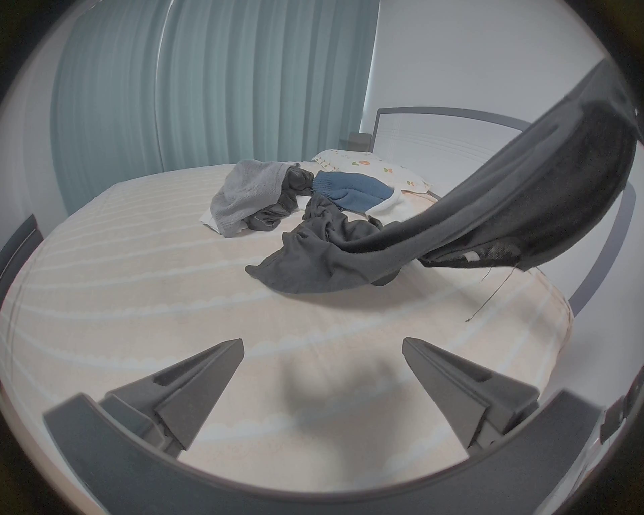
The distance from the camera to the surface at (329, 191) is 18.0in.
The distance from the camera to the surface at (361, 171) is 26.1in.
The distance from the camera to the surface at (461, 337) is 7.5in.
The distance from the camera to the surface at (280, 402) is 5.1in.
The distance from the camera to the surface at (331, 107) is 46.6in.
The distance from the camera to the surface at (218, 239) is 12.4in.
